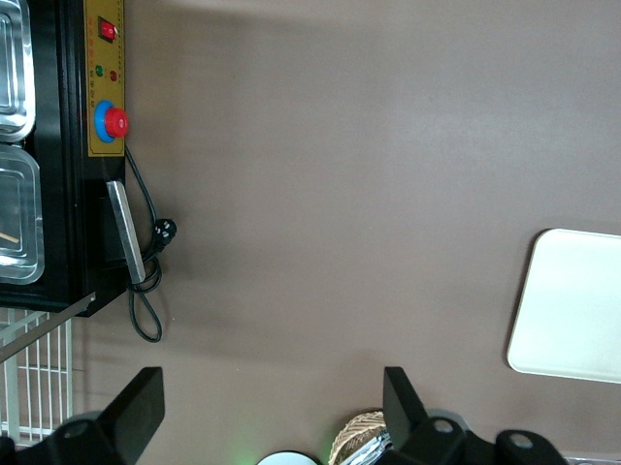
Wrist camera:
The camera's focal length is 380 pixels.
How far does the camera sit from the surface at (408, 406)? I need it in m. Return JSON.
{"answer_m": 0.109}
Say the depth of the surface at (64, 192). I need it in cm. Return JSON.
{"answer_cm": 44.8}
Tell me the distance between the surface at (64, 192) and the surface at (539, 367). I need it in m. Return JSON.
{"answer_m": 0.766}
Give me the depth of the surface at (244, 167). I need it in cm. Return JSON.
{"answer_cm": 58.5}
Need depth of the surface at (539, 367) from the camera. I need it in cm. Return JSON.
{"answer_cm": 64.3}
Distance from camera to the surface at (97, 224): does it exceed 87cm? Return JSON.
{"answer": false}
